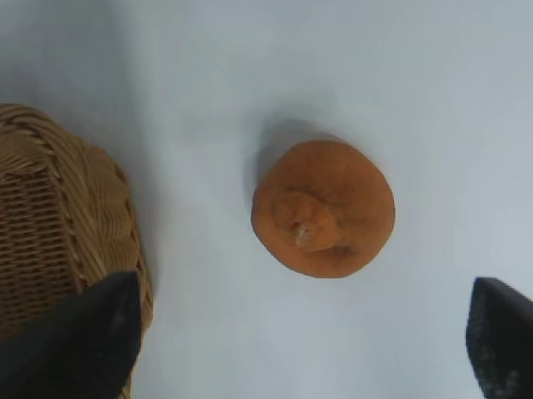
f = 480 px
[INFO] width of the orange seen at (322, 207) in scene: 8.0 cm
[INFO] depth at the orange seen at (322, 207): 25.8 cm
